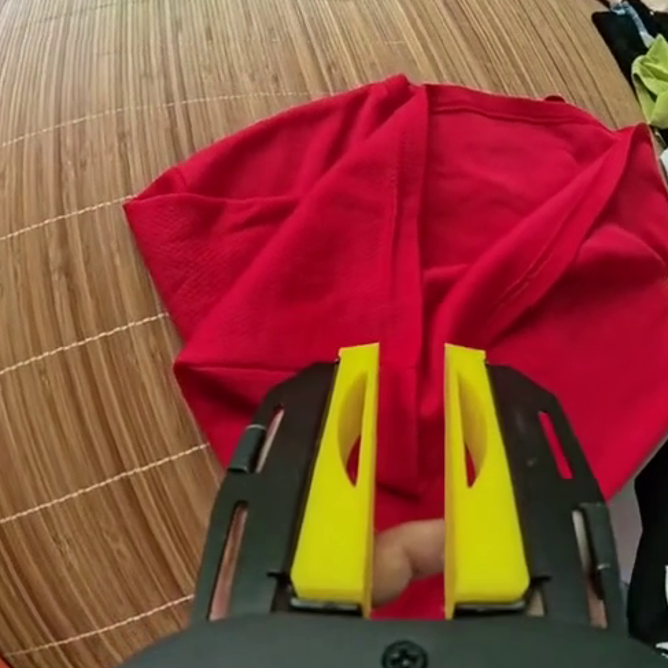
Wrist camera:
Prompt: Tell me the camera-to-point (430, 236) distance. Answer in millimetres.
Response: 334

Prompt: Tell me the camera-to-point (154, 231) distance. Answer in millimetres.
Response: 260

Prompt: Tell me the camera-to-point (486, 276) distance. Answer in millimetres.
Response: 327

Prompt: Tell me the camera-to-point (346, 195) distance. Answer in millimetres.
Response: 293

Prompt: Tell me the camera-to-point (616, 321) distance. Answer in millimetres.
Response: 406

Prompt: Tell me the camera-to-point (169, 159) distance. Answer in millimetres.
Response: 284

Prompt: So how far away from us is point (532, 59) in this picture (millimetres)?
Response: 476

